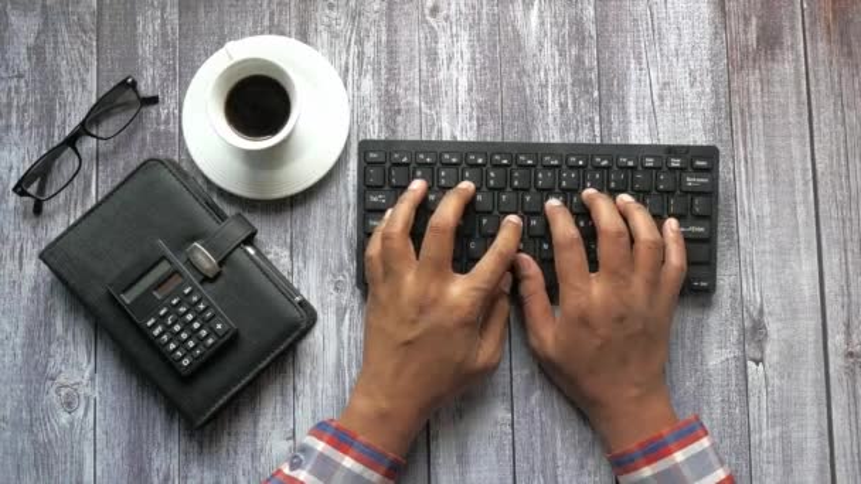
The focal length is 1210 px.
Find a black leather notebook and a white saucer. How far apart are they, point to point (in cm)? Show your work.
Black leather notebook: pixel (179, 287), depth ~ 96.8 cm
White saucer: pixel (286, 154), depth ~ 97.9 cm
Difference in the image plane ~ 13.6 cm
Depth difference = 97.9 - 96.8 = 1.1 cm
Distance = sqrt(difference in the image plane**2 + depth difference**2) = sqrt(13.6**2 + 1.1**2) = 13.6 cm
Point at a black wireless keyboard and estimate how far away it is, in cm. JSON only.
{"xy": [540, 183], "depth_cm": 98.8}
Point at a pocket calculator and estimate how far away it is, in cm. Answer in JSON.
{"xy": [173, 310], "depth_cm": 96.5}
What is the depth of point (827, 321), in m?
1.014
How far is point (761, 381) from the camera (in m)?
1.008
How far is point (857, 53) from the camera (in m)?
1.029
